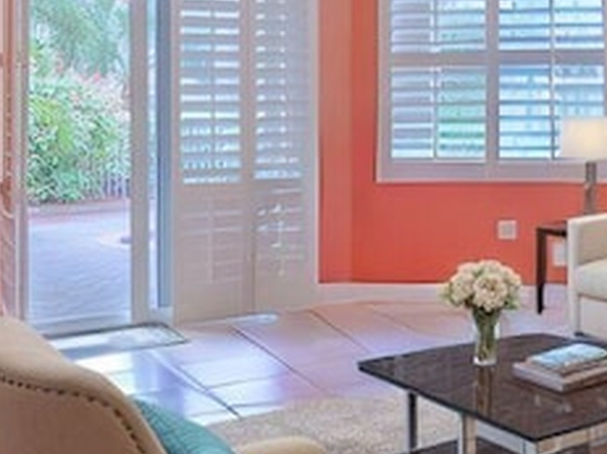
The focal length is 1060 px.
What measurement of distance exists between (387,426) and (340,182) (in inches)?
129

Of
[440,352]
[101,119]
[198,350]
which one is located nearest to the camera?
[440,352]

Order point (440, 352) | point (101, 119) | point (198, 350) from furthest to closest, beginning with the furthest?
point (101, 119) → point (198, 350) → point (440, 352)

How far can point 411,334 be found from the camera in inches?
250

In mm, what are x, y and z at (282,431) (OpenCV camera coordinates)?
(-82, 853, 4449)

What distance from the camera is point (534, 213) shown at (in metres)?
7.12

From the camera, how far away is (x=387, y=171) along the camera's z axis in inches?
293

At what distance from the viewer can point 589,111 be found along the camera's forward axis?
275 inches

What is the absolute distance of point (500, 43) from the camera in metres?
7.14

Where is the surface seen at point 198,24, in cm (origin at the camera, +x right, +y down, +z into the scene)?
(-63, -126, 700)

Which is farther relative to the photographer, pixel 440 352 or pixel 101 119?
pixel 101 119

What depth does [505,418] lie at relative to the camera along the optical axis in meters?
3.06

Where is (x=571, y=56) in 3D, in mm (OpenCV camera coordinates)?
(1791, -1146, 7018)

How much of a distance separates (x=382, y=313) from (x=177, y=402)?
228cm

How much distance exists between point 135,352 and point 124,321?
2.96 ft

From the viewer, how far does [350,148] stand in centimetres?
749

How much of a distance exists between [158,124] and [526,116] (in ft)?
7.89

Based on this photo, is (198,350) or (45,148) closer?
(198,350)

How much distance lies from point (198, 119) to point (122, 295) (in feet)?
4.42

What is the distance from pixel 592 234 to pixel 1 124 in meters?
3.36

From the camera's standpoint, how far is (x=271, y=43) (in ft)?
23.7

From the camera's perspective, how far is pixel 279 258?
7.30 meters

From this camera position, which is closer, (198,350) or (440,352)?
(440,352)
